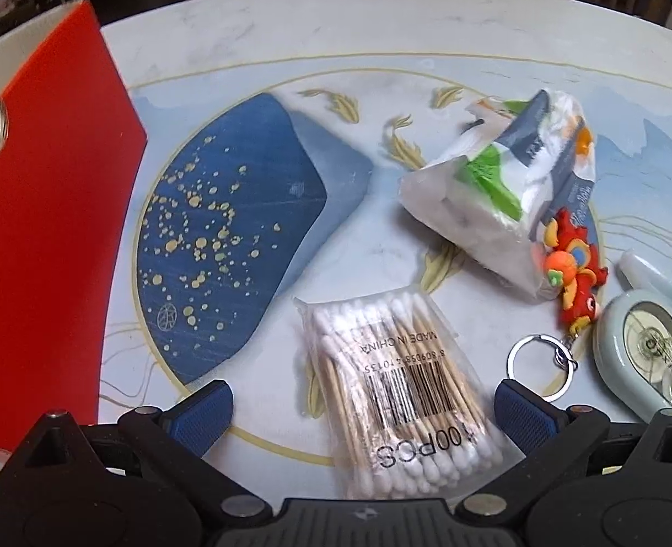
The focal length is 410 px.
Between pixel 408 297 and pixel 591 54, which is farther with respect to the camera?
pixel 591 54

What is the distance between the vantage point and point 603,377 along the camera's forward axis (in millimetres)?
143

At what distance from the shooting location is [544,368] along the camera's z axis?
15.5 cm

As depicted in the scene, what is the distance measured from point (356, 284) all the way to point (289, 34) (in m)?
0.25

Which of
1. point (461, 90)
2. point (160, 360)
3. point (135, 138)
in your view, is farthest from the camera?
point (461, 90)

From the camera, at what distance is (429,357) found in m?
0.14

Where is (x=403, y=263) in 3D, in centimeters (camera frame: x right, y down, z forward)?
(3.0, -0.5, 18.6)

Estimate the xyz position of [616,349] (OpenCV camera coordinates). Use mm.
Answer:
(113, 30, 138)

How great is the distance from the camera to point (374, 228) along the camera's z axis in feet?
0.65

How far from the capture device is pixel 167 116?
0.26 m

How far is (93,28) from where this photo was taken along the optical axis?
6.48 inches

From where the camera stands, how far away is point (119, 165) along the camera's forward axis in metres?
0.21

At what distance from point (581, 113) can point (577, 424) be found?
161 millimetres

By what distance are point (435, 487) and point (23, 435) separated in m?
0.14

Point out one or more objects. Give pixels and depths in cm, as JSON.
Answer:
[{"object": "cotton swab pack", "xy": [402, 392], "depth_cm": 13.6}]

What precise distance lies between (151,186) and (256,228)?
0.08m

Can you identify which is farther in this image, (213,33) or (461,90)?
(213,33)

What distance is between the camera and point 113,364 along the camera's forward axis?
0.17m
